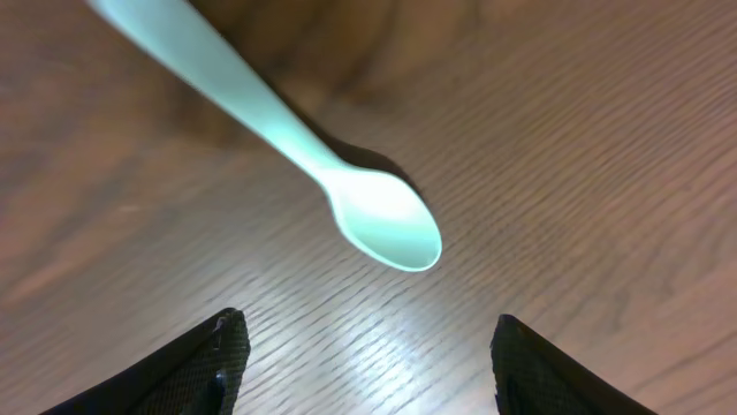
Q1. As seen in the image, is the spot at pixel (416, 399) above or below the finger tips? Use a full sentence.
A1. In the image, the spot at pixel (416, 399) is below the finger tips.

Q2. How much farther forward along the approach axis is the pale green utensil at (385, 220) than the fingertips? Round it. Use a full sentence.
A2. The approach depth from the fingertips to the pale green utensil at (385, 220) is about 3 inches.

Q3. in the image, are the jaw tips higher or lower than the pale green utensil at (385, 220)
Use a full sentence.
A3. The jaw tips are lower in the image.

